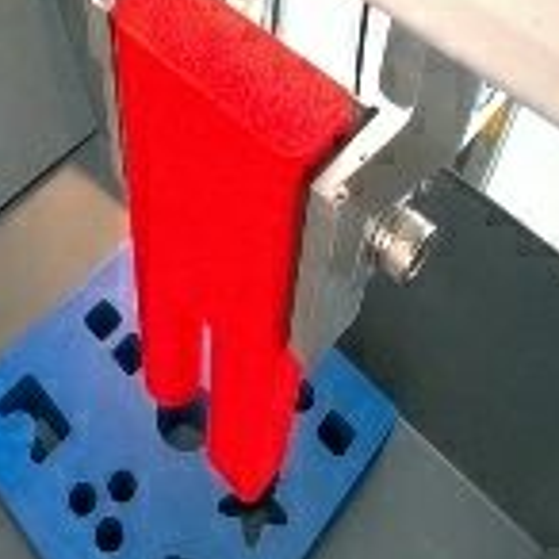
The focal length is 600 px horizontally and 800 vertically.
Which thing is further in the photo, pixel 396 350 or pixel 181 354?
pixel 396 350

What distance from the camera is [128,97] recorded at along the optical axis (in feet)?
0.44

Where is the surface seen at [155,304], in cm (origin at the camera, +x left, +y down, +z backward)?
(3.6, 0.5, -16.8)

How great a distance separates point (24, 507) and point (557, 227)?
1.368 feet

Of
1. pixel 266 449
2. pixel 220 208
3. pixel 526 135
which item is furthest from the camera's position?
pixel 526 135

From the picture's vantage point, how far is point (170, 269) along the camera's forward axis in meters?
0.15

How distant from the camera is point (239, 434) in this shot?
16.8 centimetres

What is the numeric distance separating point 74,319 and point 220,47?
13.66 inches

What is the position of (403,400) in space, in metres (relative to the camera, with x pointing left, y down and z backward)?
(-0.098, 0.073, -0.490)

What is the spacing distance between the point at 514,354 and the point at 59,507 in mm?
317

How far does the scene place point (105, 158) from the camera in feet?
1.94

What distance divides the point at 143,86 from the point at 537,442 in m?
0.39

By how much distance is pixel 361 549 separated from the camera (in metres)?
0.43

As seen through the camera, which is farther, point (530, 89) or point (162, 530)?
point (162, 530)

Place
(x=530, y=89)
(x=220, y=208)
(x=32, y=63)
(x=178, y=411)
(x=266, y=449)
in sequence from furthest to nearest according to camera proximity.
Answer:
(x=32, y=63), (x=178, y=411), (x=266, y=449), (x=220, y=208), (x=530, y=89)

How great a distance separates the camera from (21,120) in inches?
21.86

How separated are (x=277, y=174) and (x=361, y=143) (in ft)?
0.05

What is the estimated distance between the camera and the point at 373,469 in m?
0.47

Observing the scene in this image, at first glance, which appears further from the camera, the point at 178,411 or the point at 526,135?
the point at 526,135

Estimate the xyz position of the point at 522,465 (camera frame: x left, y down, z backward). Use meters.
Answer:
(-0.174, 0.101, -0.448)

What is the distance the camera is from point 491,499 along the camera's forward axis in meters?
0.47

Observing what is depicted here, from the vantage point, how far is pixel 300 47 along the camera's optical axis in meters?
0.56
